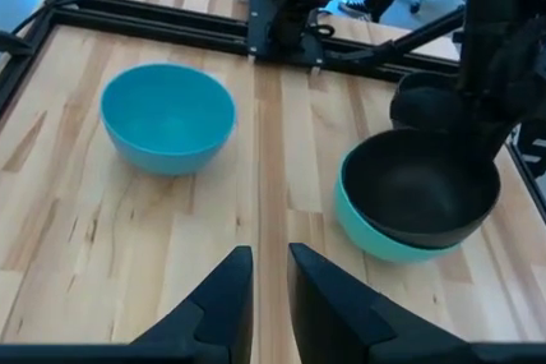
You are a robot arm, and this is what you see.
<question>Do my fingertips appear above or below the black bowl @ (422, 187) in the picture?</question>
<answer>The fingertips appear below the black bowl @ (422, 187) in the picture.</answer>
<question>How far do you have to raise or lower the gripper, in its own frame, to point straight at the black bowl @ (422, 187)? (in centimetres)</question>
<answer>Go 9.0 cm down.</answer>
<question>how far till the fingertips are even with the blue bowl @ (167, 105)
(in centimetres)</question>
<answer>Approximately 43.2 cm.</answer>
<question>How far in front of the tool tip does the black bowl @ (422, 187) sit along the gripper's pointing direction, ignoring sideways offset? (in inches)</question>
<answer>12.5 in in the pointing direction.</answer>
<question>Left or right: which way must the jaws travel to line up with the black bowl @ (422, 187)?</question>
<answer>Right, judging by the image.</answer>
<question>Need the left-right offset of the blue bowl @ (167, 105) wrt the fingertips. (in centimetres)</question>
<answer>Something like 9.0 cm left.</answer>
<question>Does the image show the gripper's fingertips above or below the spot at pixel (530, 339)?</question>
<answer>The gripper's fingertips appear above the spot at pixel (530, 339) in the image.</answer>
